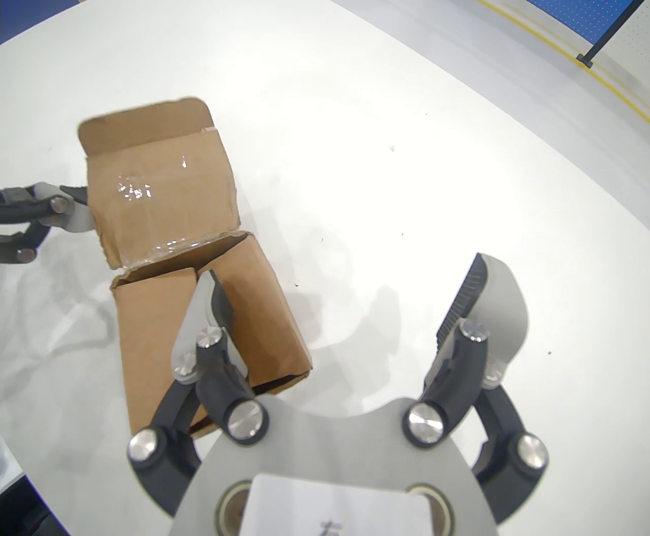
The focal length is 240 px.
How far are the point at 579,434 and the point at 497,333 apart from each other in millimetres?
242

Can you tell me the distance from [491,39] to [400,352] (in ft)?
8.120

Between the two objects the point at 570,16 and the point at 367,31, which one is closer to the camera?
the point at 367,31

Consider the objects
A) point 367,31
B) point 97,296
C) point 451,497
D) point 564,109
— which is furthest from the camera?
point 564,109

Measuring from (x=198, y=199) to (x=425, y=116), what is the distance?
291mm

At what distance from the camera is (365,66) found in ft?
1.056

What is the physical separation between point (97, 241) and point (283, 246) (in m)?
0.160

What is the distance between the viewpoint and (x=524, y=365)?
21.0 cm

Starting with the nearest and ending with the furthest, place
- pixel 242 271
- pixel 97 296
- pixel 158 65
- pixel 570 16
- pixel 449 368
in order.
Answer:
1. pixel 449 368
2. pixel 242 271
3. pixel 97 296
4. pixel 158 65
5. pixel 570 16

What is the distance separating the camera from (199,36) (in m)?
0.299

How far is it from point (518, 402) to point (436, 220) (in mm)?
176

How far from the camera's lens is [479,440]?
18.3 cm

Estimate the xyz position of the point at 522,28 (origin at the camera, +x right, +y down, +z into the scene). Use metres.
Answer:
(1.543, -1.872, 1.833)

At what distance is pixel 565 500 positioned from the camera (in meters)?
0.173

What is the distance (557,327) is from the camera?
0.228 meters

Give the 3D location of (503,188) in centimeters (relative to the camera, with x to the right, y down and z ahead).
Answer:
(19.8, -7.9, 28.0)

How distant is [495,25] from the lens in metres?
1.767

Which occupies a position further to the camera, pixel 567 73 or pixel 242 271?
pixel 567 73

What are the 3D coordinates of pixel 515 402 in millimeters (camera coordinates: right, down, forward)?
(153, 123, 198)

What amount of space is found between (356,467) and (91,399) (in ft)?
0.698

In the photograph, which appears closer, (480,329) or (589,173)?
(480,329)

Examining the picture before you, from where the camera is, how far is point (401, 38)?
1505 millimetres

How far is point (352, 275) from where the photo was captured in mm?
216
